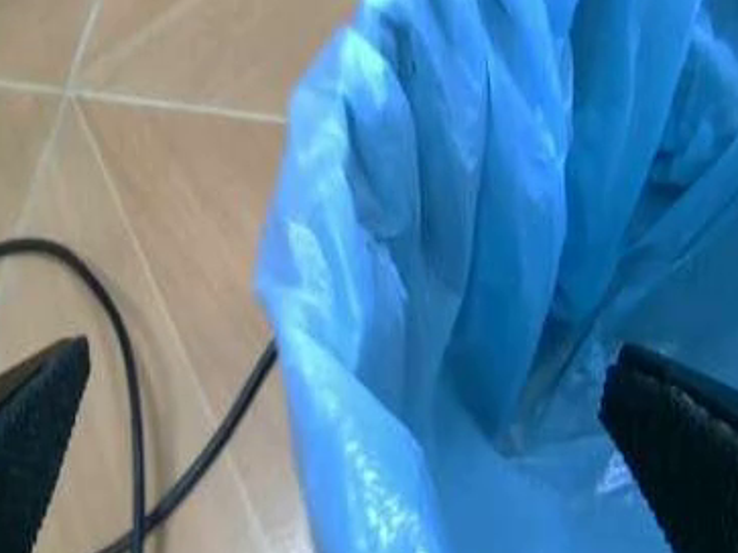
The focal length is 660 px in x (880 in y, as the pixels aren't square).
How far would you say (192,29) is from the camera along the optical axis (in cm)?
44.9

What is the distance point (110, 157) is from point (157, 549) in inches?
7.66

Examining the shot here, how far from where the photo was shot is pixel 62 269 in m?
0.388

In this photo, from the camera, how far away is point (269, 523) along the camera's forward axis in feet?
1.081

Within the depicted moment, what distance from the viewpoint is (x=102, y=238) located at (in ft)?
1.290

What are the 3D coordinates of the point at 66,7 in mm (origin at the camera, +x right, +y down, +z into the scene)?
(-218, -146, 467)

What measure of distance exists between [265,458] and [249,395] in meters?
0.027

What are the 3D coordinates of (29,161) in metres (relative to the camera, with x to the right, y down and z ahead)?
(-0.224, -0.057, 0.420)

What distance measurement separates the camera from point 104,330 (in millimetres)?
372

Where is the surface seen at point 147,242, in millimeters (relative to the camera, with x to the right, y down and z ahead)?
(-134, -15, 390)

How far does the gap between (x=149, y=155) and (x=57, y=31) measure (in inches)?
4.71

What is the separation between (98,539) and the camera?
1.083 feet

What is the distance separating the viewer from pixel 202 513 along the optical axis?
332 mm

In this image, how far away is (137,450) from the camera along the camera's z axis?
0.335 metres

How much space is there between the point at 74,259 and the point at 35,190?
0.058m

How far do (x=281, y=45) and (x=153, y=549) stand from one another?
25.1 cm

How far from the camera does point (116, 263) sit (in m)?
0.386
